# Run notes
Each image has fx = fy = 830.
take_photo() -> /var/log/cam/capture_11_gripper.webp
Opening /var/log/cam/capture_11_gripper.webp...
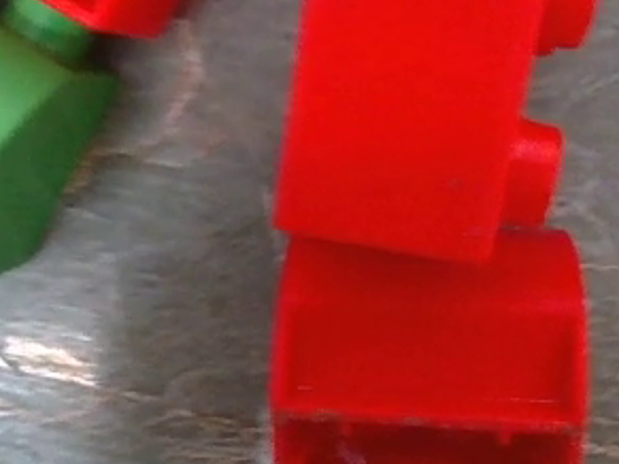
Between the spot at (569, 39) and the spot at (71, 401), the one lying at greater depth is the spot at (71, 401).
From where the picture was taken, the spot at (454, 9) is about 6.8 cm away.
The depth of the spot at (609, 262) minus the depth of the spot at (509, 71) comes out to 3.3 cm.
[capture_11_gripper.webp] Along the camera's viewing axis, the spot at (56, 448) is 11.5 cm out.
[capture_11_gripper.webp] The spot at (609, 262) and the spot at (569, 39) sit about 3.7 cm from each other.
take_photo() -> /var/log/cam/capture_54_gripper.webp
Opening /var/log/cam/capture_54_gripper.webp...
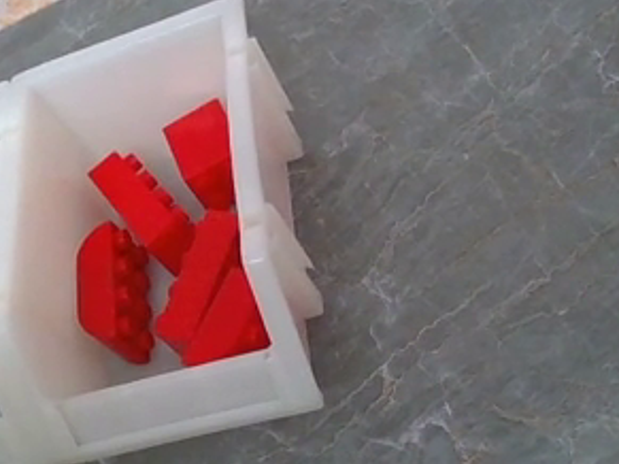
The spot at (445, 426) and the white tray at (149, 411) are 11.8 cm apart.
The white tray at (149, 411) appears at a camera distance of 32.8 cm.
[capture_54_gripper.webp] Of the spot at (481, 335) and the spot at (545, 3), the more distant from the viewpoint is the spot at (545, 3).
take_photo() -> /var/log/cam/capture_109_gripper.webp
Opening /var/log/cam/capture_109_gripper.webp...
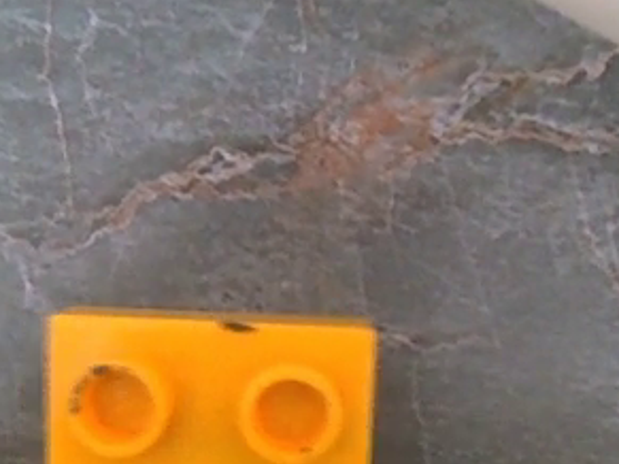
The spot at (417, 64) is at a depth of 8.8 cm.
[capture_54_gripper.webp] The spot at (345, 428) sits 34.0 cm from the camera.
